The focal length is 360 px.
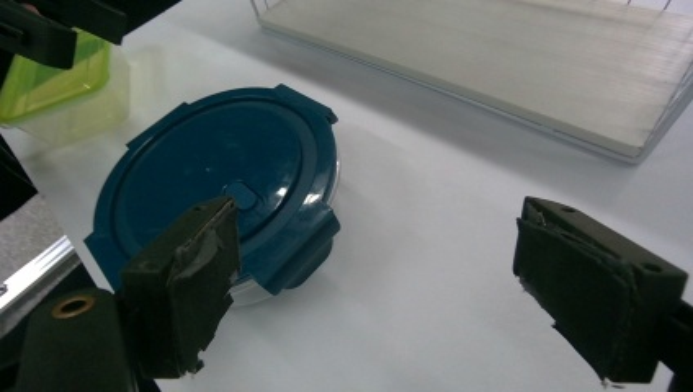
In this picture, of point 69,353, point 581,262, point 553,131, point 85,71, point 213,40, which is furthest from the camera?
point 213,40

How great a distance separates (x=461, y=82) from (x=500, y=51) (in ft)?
0.160

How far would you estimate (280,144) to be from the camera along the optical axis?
0.680 feet

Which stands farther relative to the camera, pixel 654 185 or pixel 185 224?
pixel 654 185

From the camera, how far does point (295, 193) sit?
18.5 centimetres

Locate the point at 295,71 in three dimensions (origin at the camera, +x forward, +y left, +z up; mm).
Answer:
(363, 52, 127)

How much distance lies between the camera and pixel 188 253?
2.84 inches

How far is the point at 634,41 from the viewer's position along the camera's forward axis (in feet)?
0.905

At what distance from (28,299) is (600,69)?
149.2 centimetres

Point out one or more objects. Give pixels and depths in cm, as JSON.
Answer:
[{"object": "green box", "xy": [58, 90], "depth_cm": 33.7}, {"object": "lid", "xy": [221, 180], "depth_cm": 20.2}]

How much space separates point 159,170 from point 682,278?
9.22 inches

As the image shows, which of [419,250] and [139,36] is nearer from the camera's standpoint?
[419,250]

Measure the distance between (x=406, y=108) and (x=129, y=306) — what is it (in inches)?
10.74

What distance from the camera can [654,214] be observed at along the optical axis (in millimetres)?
216

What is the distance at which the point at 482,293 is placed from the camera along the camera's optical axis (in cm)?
20.9

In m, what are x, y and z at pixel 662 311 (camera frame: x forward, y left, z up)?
(0.063, -0.057, -0.021)

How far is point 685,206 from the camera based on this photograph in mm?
215

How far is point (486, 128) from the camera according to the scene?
10.88 inches
